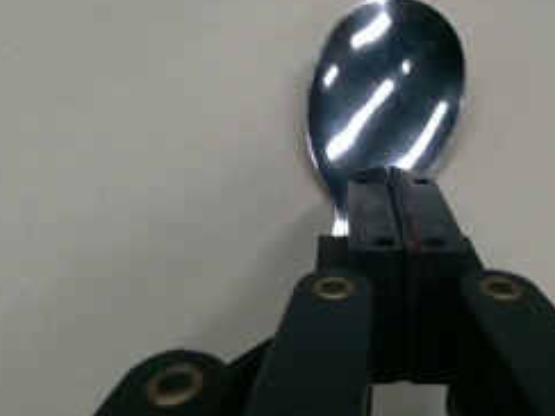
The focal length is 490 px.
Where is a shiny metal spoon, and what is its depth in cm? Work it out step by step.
Pixel: (387, 78)
Endpoints: (308, 115), (458, 115)
Size in the image = 458 - 308 = 150 px
Real size ~ 3.3 cm
Distance from the camera = focal length * real size / size in the image = 490 * 3.3 / 150 = 10.8 cm
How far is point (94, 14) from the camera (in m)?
0.135
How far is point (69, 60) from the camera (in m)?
0.128
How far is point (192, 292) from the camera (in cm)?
10.8
